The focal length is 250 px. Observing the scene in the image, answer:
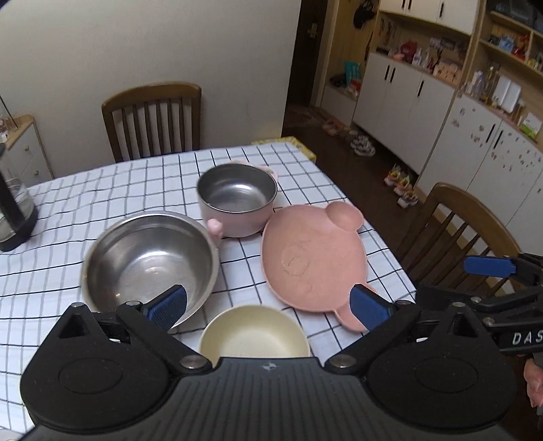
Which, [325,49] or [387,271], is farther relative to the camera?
[325,49]

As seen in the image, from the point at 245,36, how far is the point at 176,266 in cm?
105.0

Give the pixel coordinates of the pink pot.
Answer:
[238, 204]

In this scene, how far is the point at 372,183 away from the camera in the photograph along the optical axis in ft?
6.326

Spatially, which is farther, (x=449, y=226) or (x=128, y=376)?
(x=449, y=226)

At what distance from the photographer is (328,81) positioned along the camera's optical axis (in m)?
2.598

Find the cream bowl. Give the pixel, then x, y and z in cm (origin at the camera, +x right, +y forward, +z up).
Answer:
(255, 334), at (-1.7, 29.3, -13.3)

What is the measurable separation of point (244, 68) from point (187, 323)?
1111 mm

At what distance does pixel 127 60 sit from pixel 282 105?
0.809m

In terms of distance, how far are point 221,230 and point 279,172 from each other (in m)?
0.269

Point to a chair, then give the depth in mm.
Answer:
(153, 122), 1025 mm

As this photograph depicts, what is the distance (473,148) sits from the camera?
1.253m

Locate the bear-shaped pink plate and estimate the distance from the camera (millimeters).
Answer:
(312,258), 387 millimeters

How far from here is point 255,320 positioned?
0.278 meters

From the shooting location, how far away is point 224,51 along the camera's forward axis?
91.6 cm

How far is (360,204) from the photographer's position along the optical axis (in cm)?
170.9

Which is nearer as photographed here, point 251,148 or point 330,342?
point 330,342

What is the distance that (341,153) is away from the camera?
221.4cm

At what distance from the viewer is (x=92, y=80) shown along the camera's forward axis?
75.4 cm

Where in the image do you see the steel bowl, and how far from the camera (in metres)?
(149, 261), 0.349 metres

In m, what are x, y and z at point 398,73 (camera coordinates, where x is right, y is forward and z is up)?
(1.092, 1.650, 1.287)

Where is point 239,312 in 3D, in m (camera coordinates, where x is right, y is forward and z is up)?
(-0.032, 0.264, -0.094)

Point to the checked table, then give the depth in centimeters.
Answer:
(102, 190), 44.4 centimeters
